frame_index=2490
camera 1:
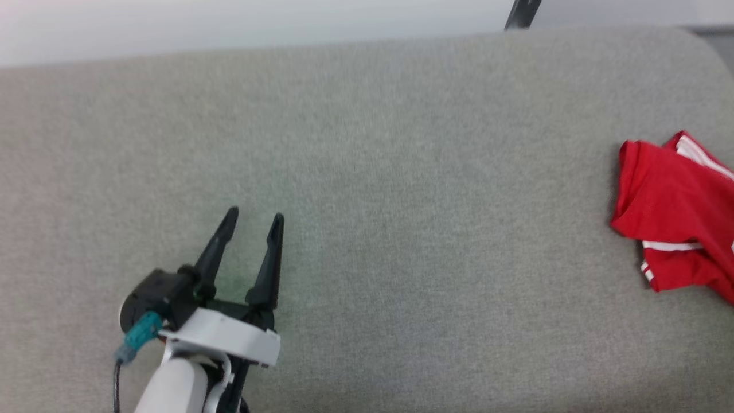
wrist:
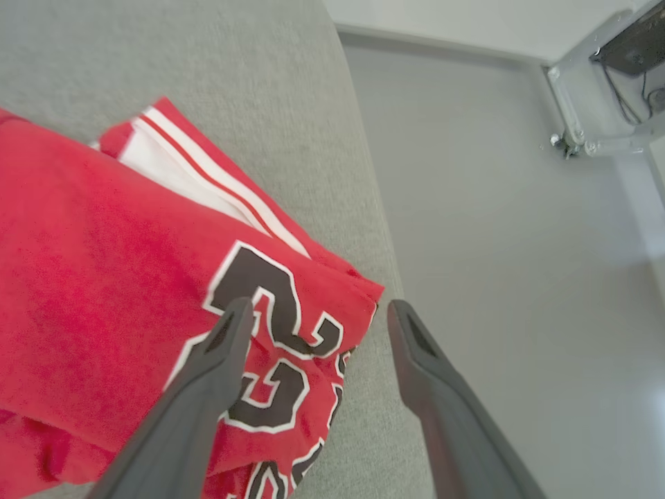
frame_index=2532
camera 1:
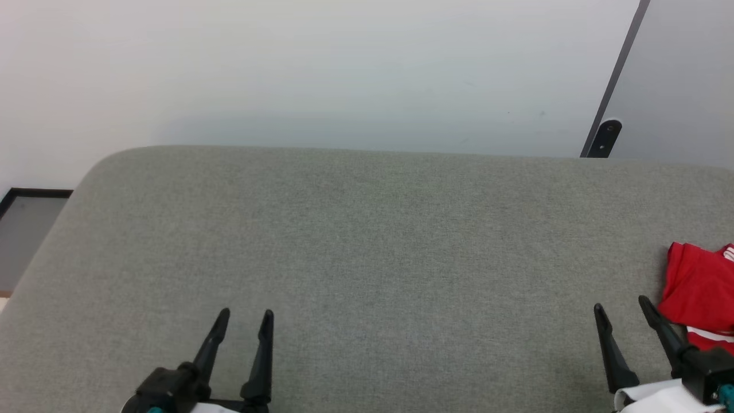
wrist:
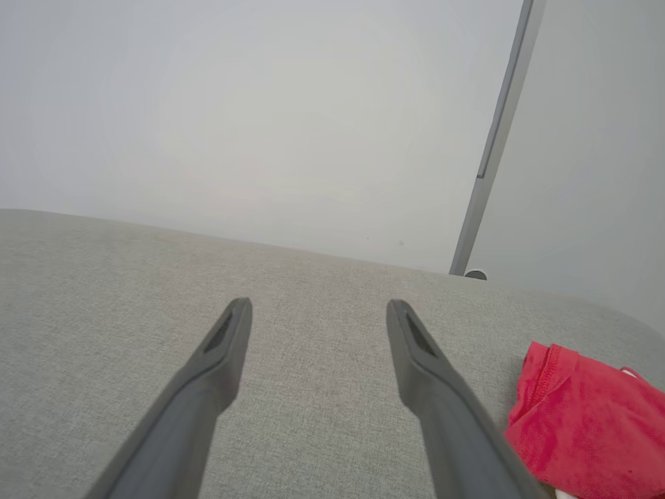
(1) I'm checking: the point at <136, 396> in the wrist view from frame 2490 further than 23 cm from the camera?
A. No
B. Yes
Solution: A. No
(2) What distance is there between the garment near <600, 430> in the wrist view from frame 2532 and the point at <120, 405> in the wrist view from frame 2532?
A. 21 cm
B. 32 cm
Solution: B. 32 cm
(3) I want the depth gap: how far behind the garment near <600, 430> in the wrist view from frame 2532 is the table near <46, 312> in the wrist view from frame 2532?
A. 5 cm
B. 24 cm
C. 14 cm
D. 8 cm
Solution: D. 8 cm
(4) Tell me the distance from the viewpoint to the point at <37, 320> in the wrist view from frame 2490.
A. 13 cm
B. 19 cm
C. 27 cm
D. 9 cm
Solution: A. 13 cm
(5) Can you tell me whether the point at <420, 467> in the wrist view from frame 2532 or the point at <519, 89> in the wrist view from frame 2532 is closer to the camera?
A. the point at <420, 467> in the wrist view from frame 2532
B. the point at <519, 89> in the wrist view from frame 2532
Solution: A. the point at <420, 467> in the wrist view from frame 2532
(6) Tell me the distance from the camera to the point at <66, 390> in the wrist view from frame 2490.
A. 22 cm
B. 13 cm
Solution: B. 13 cm
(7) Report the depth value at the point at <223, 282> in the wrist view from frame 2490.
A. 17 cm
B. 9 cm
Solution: A. 17 cm
